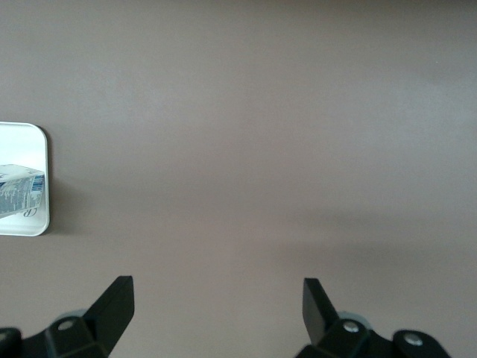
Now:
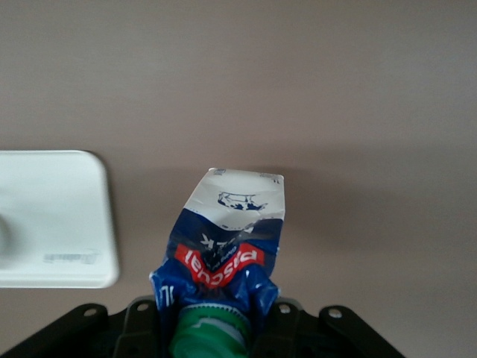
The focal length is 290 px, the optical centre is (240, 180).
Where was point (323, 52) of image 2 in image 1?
[207, 67]
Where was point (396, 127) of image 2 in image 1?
[259, 122]
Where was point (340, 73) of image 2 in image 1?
[218, 82]
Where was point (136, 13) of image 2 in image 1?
[80, 32]
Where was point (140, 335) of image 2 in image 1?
on the gripper
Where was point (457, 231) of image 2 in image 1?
[309, 203]
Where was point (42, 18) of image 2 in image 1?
[13, 29]
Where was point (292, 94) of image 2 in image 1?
[185, 94]
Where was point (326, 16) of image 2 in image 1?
[208, 44]
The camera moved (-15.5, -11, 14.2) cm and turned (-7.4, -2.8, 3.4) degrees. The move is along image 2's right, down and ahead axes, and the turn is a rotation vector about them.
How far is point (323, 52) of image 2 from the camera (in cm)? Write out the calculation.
Same point in image 1: (207, 67)
Lens distortion: small
Corrected for the turn = (207, 67) rotated by (7.4, 2.8, -3.4) degrees = (212, 24)
Shift in x = 212 − 323 = -111 px
Pixels from centre = 212 − 240 = -28 px
Depth = (focal length × move right − pixels from centre × move ahead) / shift = (290 × (-15.5) − (-28) × 14.2) / (-111) = (-4495 − (-397.6)) / (-111) = -4097.4 / (-111) = 36.9 cm
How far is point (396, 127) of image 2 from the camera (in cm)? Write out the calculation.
Same point in image 1: (259, 122)
Lens distortion: small
Corrected for the turn = (259, 122) rotated by (7.4, 2.8, -3.4) degrees = (269, 80)
Shift in x = 269 − 396 = -127 px
Pixels from centre = 269 − 240 = 29 px
Depth = (focal length × move right − pixels from centre × move ahead) / shift = (290 × (-15.5) − 29 × 14.2) / (-127) = (-4495 − 411.8) / (-127) = -4906.8 / (-127) = 38.6 cm
